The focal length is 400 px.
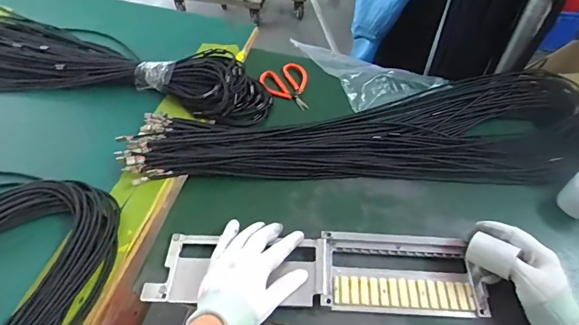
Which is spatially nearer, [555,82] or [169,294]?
[169,294]

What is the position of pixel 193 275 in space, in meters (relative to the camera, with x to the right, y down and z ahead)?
(-0.116, 0.137, 0.488)

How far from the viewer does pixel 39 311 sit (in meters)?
0.457

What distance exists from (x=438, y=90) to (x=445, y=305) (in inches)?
14.89

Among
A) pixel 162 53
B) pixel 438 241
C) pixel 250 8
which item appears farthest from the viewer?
pixel 250 8

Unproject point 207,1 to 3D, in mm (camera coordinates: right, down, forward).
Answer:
(-433, -853, 2094)

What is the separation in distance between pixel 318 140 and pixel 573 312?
379 mm

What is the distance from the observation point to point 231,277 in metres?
0.448

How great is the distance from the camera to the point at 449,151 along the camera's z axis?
2.003ft

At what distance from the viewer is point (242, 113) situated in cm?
65.7

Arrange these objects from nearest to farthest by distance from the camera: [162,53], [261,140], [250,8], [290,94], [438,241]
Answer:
[438,241] < [261,140] < [290,94] < [162,53] < [250,8]

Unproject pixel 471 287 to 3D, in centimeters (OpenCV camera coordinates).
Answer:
(22.6, 15.6, 48.8)

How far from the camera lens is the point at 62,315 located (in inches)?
18.19

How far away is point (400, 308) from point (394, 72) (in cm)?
40.6

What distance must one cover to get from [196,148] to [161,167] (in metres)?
0.056

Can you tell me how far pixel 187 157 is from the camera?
57.2 cm

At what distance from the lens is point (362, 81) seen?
2.258 ft

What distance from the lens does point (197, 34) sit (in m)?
0.813

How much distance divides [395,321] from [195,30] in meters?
0.654

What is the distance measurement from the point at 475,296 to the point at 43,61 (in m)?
0.749

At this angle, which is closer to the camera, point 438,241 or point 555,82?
point 438,241

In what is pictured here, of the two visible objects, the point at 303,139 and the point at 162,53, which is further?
the point at 162,53

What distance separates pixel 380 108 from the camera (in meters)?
0.672
